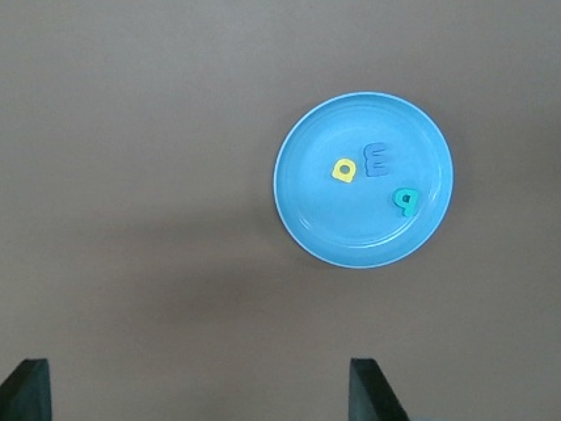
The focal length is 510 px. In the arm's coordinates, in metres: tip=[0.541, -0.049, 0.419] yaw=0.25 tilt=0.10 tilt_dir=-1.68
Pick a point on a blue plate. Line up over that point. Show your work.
Blue plate: pixel (365, 168)
Where the gripper would land: (237, 164)
Gap right in the image ~ 0.143 m
Gap up in the image ~ -0.006 m
Image right, in the arm's axes = (cos(yaw), sin(yaw)) = (cos(0.25), sin(0.25)) = (0.969, 0.247)
Image up, in the arm's axes = (-sin(yaw), cos(yaw)) = (-0.247, 0.969)
Move = gap right * image right + gap up * image up = 0.143 * (0.969, 0.247) + (-0.006) * (-0.247, 0.969) = (0.140, 0.030) m
Goal = tip + move = (0.541, -0.049) + (0.140, 0.030) = (0.681, -0.019) m
Distance to move = sqrt(0.140**2 + 0.030**2) = 0.143 m
Lined up already (within 0.02 m)? 0.143 >= 0.02, so no
